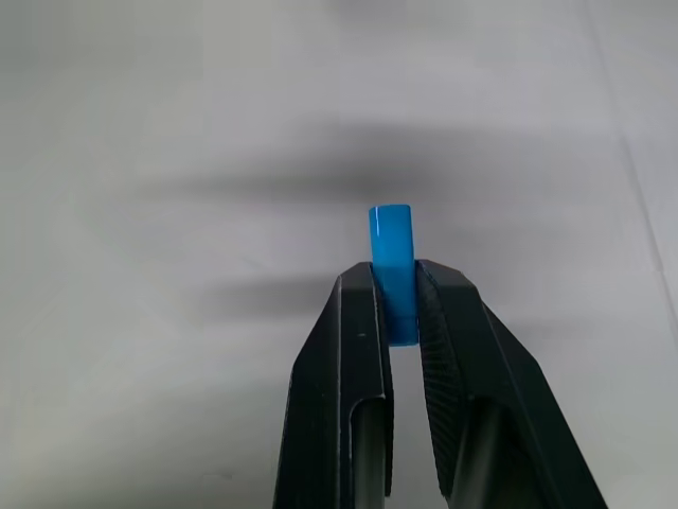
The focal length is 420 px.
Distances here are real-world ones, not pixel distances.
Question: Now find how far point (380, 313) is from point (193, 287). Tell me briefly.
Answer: The estimated distance from point (380, 313) to point (193, 287) is 3.7 in.

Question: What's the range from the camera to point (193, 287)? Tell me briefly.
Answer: Along the camera's viewing axis, point (193, 287) is 5.8 in out.

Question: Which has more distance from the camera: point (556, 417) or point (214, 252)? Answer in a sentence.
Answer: Out of point (214, 252) and point (556, 417), the one further from the camera is point (214, 252).

